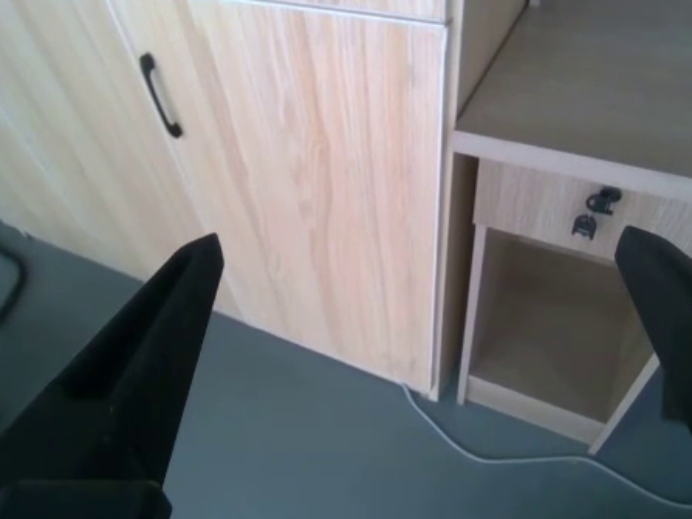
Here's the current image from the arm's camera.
Quick one: point <64, 90> or point <313, 169>, which is farther out from the camera?
Point <64, 90> lies farther out.

Quick one: point <93, 264> or the cabinet @ <324, 166>, which is farther out from the camera?
Point <93, 264> lies farther out.

Quick one: point <432, 178> or point <533, 144>, which is farther out from the camera?
Point <432, 178> lies farther out.

Quick one: point <418, 242> or point <389, 443>, which is farther out from the camera?
Point <389, 443> lies farther out.

